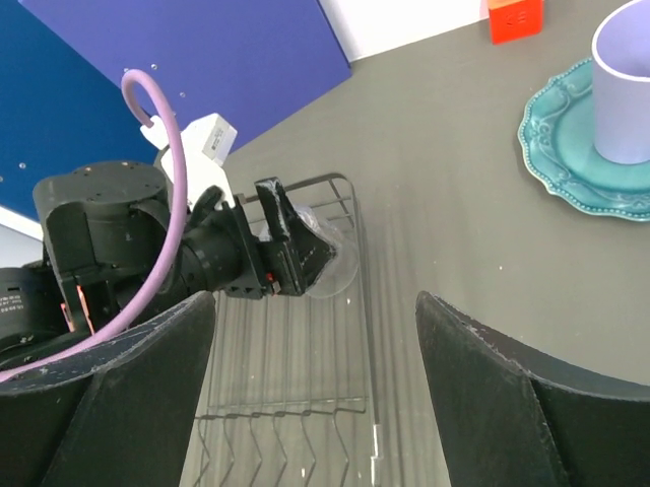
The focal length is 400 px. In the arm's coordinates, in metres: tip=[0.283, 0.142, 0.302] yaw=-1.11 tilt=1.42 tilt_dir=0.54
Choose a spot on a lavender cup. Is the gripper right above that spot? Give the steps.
Lavender cup: pixel (622, 40)
Going straight down, the gripper lands at: (450, 405)
Gap right in the image ≈ 0.203 m
Gap up in the image ≈ 0.255 m
Image right, in the arm's axes = (cos(yaw), sin(yaw)) = (cos(-1.11), sin(-1.11)) = (0.445, -0.896)
Image up, in the arm's axes = (-sin(yaw), cos(yaw)) = (0.896, 0.445)
Move = gap right × image right + gap up × image up = 0.203 × (0.445, -0.896) + 0.255 × (0.896, 0.445) = (0.319, -0.068) m
New position = tip + move = (0.283, 0.142) + (0.319, -0.068) = (0.602, 0.074) m
Distance to move = √(0.319² + (-0.068)²) = 0.326 m
Lined up (within 0.02 m)? 0.326 ≥ 0.02, so no
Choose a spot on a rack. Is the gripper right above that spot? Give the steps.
Rack: pixel (287, 416)
Going straight down, the gripper lands at: (450, 405)
Gap right in the image ≈ -0.176 m
Gap up in the image ≈ 0.000 m
Image right, in the arm's axes = (cos(yaw), sin(yaw)) = (cos(-1.11), sin(-1.11)) = (0.445, -0.896)
Image up, in the arm's axes = (-sin(yaw), cos(yaw)) = (0.896, 0.445)
Move = gap right × image right + gap up × image up = -0.176 × (0.445, -0.896) + 0.000 × (0.896, 0.445) = (-0.078, 0.158) m
New position = tip + move = (0.283, 0.142) + (-0.078, 0.158) = (0.205, 0.300) m
Distance to move = √((-0.078)² + 0.158²) = 0.176 m
Lined up (within 0.02 m)? 0.176 ≥ 0.02, so no
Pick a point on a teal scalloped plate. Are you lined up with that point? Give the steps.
Teal scalloped plate: pixel (556, 129)
Going straight down, the gripper lands at: (450, 405)
Gap right in the image ≈ 0.160 m
Gap up in the image ≈ 0.269 m
Image right, in the arm's axes = (cos(yaw), sin(yaw)) = (cos(-1.11), sin(-1.11)) = (0.445, -0.896)
Image up, in the arm's axes = (-sin(yaw), cos(yaw)) = (0.896, 0.445)
Move = gap right × image right + gap up × image up = 0.160 × (0.445, -0.896) + 0.269 × (0.896, 0.445) = (0.312, -0.024) m
New position = tip + move = (0.283, 0.142) + (0.312, -0.024) = (0.595, 0.118) m
Distance to move = √(0.312² + (-0.024)²) = 0.313 m
Lined up (within 0.02 m)? 0.313 ≥ 0.02, so no
